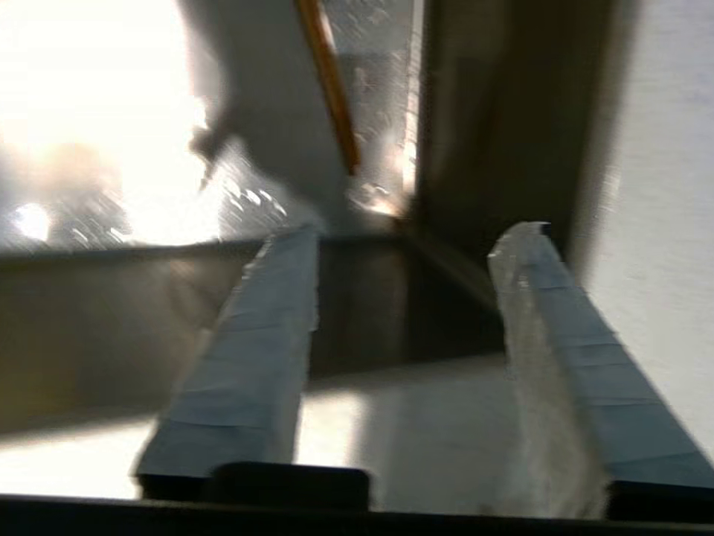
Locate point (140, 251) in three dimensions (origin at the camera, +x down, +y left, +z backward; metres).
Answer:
(-0.013, 0.179, -0.399)

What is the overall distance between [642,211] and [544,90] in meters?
0.087

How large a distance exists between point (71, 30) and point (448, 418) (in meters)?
0.363

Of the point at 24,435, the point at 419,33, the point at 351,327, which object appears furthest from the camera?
the point at 419,33

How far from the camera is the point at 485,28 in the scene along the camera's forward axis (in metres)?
0.326

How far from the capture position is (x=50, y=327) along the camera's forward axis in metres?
0.305

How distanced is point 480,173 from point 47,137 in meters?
0.322

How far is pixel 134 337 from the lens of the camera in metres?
0.299

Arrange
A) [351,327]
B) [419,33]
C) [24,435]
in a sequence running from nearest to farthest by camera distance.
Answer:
[24,435], [351,327], [419,33]

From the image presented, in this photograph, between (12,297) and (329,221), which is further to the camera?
(329,221)

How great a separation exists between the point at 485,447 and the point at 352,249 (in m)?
0.209

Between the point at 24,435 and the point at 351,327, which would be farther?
the point at 351,327

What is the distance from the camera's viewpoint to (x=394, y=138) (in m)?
0.423

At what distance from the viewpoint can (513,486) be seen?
0.291m

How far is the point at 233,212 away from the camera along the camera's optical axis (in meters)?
0.408

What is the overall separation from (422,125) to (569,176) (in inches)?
7.41

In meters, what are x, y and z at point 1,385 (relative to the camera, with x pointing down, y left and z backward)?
(0.062, 0.187, -0.251)

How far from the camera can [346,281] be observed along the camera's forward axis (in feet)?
1.204

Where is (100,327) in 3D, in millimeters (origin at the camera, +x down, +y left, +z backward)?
(38, 165, -308)

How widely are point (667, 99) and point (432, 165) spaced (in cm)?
21.1

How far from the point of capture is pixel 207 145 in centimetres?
38.7

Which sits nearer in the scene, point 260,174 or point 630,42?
point 630,42

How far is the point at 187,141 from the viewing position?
0.382m
